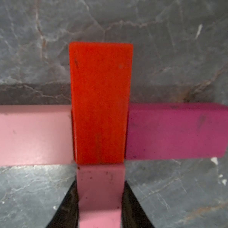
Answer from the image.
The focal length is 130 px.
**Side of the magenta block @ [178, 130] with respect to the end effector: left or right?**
right

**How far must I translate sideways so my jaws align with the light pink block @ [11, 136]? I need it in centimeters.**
left 4.6 cm

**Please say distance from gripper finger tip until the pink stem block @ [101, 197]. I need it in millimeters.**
18 mm

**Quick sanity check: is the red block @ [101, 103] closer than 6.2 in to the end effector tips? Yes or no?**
yes

